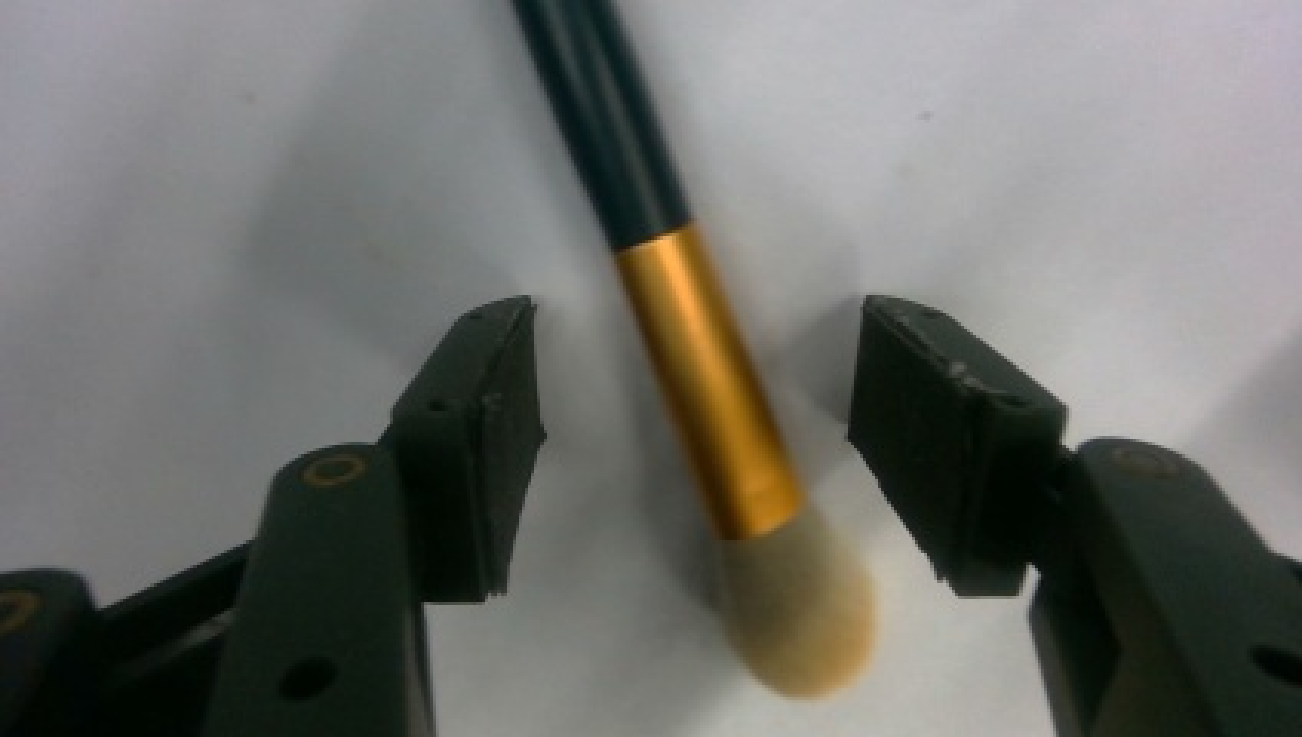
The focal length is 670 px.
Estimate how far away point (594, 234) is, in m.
0.09
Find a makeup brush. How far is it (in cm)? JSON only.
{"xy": [796, 594], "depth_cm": 9.7}
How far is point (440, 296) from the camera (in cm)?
9.5
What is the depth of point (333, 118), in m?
0.09
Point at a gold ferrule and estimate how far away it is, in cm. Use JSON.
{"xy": [710, 391], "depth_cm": 9.1}
